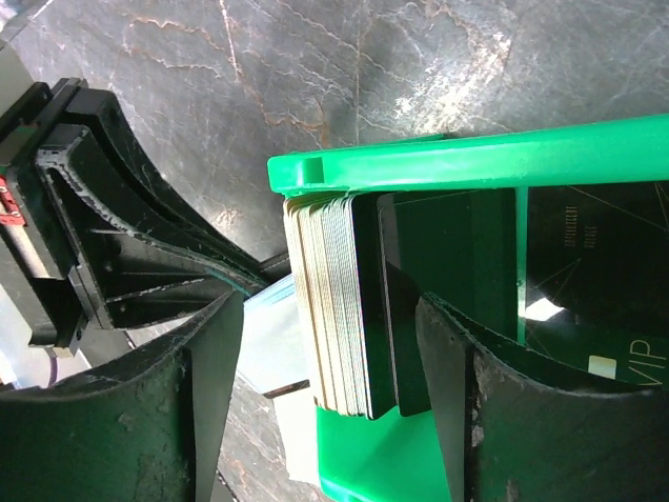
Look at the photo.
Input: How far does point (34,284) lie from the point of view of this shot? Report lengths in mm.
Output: 156 millimetres
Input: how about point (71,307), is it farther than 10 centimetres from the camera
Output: yep
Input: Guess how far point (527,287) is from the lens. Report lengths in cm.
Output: 15.9 centimetres
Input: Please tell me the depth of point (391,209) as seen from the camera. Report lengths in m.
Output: 0.130 metres
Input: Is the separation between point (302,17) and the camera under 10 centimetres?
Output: nope
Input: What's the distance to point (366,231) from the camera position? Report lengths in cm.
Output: 13.3 centimetres
